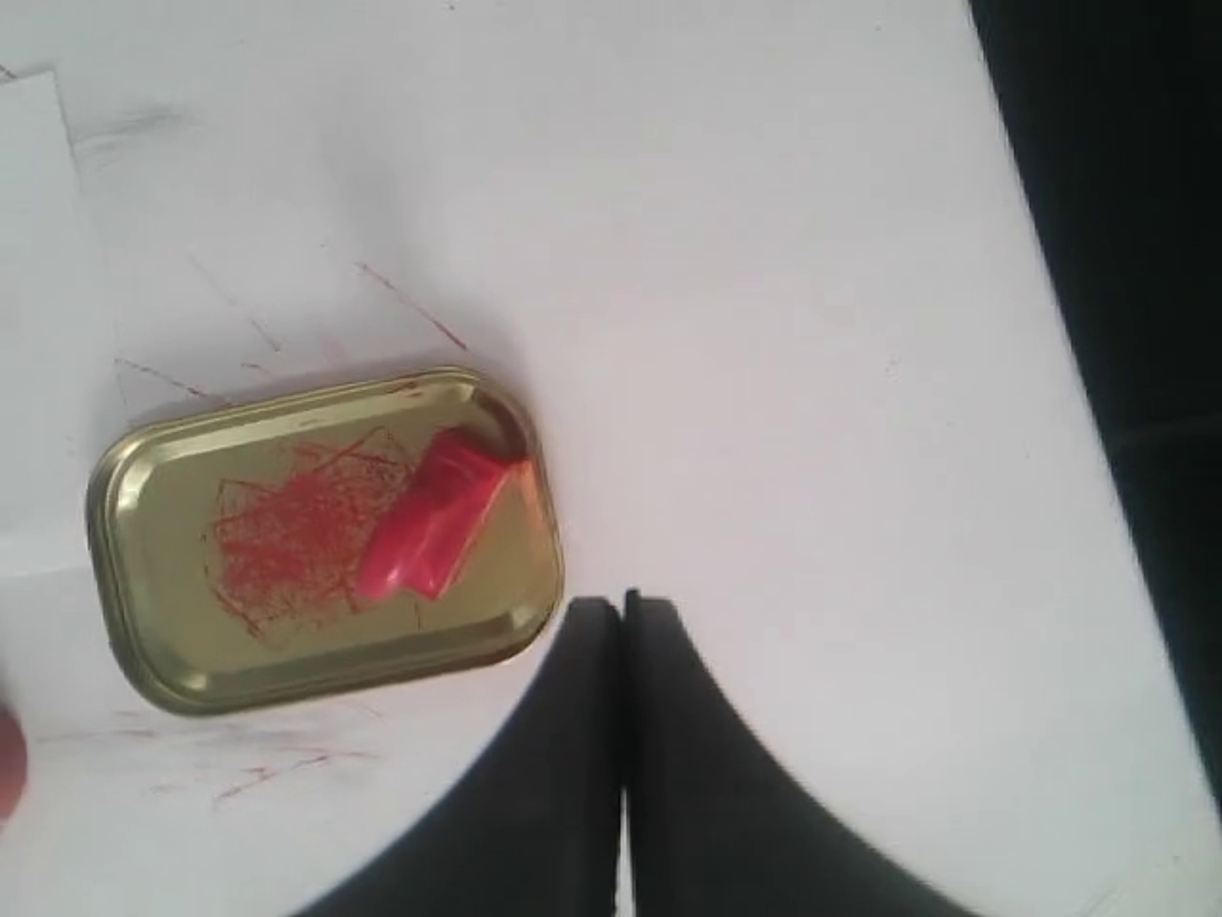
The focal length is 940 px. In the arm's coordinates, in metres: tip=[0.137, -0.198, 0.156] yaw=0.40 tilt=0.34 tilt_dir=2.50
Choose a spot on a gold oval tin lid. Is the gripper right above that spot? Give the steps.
Gold oval tin lid: pixel (235, 516)
Where the gripper would land: (706, 498)
Offset right in the picture: about -0.137 m
Offset up in the picture: about -0.007 m
Picture right, in the arm's axes = (cos(yaw), sin(yaw)) = (cos(0.40), sin(0.40)) = (0.921, 0.389)
Picture up, in the arm's axes = (-sin(yaw), cos(yaw)) = (-0.389, 0.921)
Move = offset right * picture right + offset up * picture up = -0.137 * (0.921, 0.389) + (-0.007) * (-0.389, 0.921) = (-0.123, -0.060) m
New position = tip + move = (0.137, -0.198) + (-0.123, -0.060) = (0.014, -0.258) m
Distance to move = sqrt((-0.123)^2 + (-0.060)^2) = 0.137 m
Lined up (within 0.02 m)? 0.137 >= 0.02, so no
